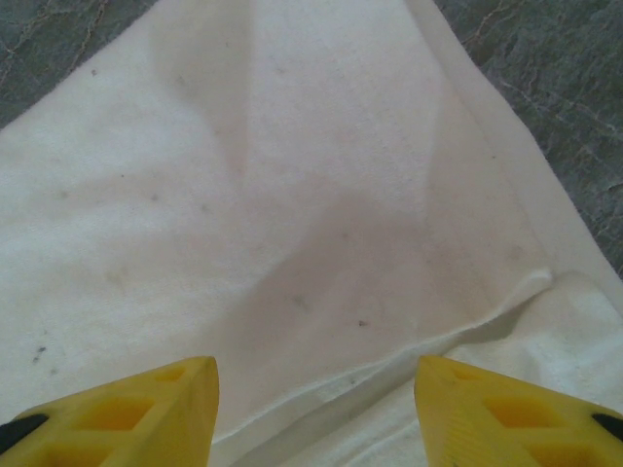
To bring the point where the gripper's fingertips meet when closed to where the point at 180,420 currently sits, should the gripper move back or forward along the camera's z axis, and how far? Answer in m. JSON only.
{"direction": "back", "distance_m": 0.023}

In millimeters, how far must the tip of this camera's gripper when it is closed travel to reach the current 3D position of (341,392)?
25

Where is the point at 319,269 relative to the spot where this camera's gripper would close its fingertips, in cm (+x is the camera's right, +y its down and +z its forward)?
(0.1, -2.4, 1.8)

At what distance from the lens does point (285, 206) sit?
11.0 centimetres

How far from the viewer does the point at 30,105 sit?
11.4 cm

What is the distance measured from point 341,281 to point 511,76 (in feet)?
0.241

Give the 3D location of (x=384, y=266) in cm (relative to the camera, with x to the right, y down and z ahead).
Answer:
(2.0, 1.0, 11.0)

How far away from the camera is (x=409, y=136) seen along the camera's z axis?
4.17 inches

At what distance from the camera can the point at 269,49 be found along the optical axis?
0.350ft

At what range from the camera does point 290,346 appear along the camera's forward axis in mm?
114

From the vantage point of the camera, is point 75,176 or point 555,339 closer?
point 555,339

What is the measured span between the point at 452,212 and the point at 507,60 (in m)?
0.043

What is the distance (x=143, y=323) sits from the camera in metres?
0.117

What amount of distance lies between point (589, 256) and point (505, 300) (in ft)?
0.087

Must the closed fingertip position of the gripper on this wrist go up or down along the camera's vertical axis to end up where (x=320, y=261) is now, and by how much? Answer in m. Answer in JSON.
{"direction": "up", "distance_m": 0.026}

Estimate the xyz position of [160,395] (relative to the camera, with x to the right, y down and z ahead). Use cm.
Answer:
(-2.9, 3.1, 7.1)

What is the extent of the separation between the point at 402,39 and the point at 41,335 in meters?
0.142

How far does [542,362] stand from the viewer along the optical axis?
0.096m

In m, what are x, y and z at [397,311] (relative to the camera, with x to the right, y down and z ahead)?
(0.024, 0.024, 0.110)

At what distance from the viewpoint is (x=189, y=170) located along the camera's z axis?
112mm

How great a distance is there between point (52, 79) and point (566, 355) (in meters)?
0.163

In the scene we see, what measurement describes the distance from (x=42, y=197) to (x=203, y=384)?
0.266 feet

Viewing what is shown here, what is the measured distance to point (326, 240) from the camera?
11.0 centimetres
